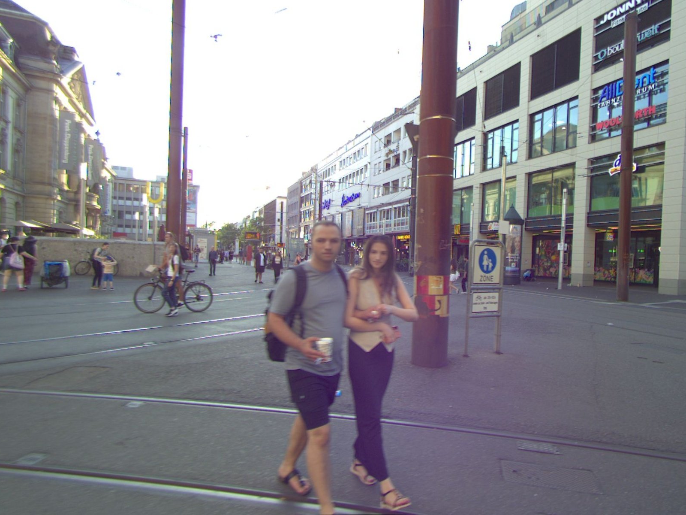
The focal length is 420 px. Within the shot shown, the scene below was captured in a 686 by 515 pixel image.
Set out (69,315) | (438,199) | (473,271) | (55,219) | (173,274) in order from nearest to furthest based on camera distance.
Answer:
1. (438,199)
2. (473,271)
3. (69,315)
4. (173,274)
5. (55,219)

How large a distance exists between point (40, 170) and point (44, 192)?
2.28m

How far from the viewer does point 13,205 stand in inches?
1754

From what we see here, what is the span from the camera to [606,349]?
703cm

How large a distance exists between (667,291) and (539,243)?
1526 centimetres

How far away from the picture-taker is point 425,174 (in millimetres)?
5608

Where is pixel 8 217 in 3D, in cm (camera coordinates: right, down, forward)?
(-3171, -367, 4220)

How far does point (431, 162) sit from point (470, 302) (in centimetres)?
201

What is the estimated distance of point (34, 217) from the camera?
36.8 meters

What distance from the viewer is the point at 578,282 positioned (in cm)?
2696

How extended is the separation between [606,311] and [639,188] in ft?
210

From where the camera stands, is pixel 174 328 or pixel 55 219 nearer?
pixel 174 328

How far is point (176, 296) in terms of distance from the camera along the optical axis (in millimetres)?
10053

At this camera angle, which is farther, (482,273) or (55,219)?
(55,219)

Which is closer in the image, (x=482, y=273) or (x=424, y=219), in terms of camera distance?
(x=424, y=219)

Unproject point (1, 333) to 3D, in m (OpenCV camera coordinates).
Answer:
(-5.45, 1.17, 7.10)

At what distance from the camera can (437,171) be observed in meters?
5.62

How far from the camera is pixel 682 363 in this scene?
6.33 meters

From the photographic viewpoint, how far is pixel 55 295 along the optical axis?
460 inches

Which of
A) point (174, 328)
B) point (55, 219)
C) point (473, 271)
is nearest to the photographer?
point (473, 271)

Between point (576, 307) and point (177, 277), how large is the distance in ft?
40.2

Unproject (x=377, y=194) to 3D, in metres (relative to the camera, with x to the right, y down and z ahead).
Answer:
(4.92, -8.37, 58.32)

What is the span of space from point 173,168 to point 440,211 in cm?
1360
